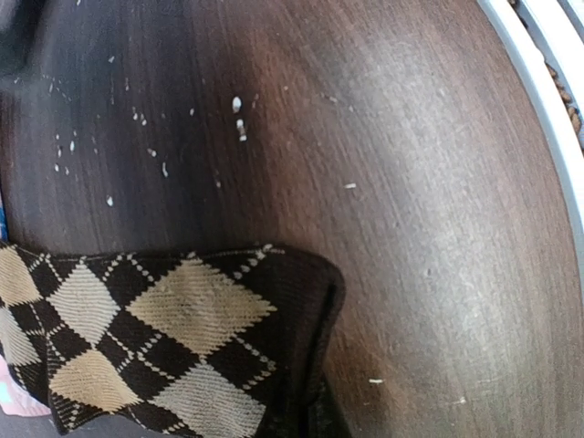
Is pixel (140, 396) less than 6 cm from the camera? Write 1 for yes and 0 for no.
0
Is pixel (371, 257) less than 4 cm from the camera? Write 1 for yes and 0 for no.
0
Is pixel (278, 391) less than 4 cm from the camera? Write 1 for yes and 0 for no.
0
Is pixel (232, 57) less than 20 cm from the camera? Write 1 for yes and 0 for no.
1
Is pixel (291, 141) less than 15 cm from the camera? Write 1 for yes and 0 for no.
1
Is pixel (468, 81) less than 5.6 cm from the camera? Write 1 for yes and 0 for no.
0
